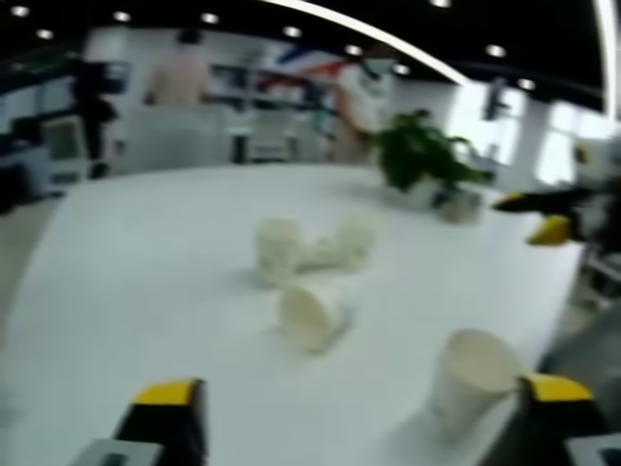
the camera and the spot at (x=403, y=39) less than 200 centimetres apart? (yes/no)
no
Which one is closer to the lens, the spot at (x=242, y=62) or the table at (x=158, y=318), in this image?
the table at (x=158, y=318)
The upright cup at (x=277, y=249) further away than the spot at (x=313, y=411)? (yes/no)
yes
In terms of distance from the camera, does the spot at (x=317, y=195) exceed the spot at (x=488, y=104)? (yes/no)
no
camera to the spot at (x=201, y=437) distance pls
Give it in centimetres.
7.9 centimetres
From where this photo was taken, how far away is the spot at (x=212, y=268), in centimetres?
45.3 centimetres
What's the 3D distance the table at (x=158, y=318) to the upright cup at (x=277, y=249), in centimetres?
18.6 centimetres
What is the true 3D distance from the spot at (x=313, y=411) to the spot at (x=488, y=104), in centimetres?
256.8 centimetres
